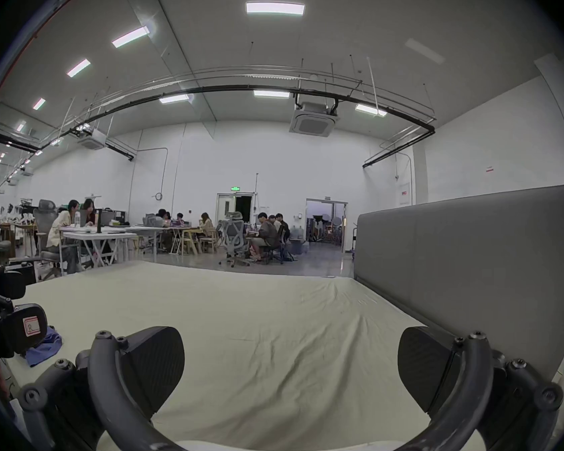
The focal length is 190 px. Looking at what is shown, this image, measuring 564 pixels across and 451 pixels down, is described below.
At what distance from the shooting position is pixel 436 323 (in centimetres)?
49.9

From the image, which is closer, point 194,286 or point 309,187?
point 194,286

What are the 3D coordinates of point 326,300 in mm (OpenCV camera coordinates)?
(228, 386, 908)

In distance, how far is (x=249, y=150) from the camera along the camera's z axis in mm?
7141

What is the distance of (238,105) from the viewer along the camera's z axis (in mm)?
6110

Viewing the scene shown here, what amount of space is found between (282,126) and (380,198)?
5.114m

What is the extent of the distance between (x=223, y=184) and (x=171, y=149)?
9.926ft

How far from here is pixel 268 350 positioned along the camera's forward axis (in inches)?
18.78

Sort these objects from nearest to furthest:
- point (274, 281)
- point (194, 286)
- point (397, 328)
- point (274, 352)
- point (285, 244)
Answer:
point (274, 352) < point (397, 328) < point (194, 286) < point (274, 281) < point (285, 244)

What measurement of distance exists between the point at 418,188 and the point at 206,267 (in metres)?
7.528

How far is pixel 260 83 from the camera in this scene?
15.410 ft

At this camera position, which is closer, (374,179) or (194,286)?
(194,286)

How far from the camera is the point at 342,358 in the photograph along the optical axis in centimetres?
43.5

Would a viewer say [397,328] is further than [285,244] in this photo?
No

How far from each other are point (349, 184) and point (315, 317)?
7.415m

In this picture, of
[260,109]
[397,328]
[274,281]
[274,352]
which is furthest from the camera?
[260,109]

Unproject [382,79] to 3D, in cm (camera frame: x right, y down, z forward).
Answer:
(262.6, -399.8, 366.0)

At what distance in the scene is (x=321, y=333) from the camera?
580 mm

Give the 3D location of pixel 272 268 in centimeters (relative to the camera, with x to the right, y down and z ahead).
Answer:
(-20.3, 91.9, 404.7)

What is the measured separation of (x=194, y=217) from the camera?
6.959 meters

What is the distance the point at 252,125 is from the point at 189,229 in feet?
16.361

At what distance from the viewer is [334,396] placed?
0.289 meters

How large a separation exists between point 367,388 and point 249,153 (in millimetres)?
7697
